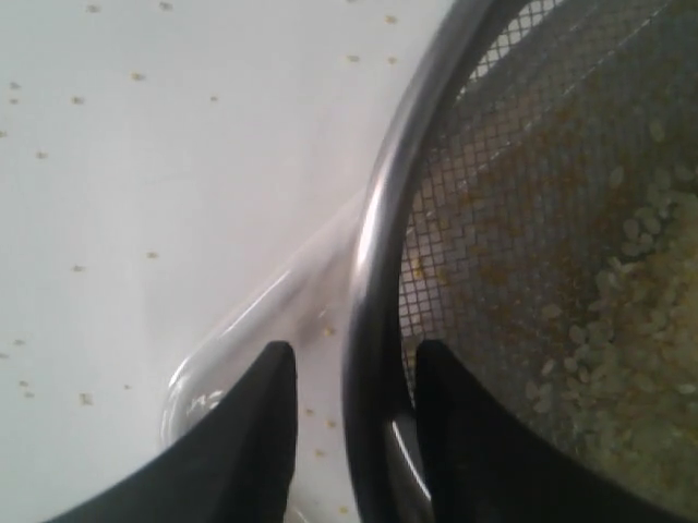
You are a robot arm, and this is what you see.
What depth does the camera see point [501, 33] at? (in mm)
126 millimeters
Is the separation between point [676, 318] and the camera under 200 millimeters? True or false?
True
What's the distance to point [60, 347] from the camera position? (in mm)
142 millimeters
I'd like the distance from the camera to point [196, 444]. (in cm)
7.7 centimeters
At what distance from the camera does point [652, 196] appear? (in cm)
12.5 centimeters
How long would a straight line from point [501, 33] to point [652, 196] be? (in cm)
5.2 centimeters
